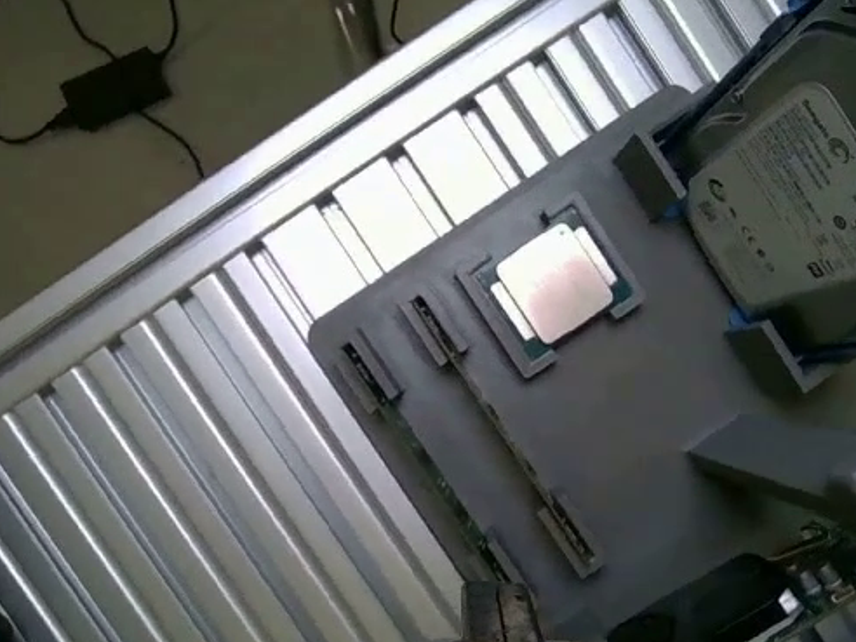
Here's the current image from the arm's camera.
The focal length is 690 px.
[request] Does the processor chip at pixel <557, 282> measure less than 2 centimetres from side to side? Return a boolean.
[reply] false
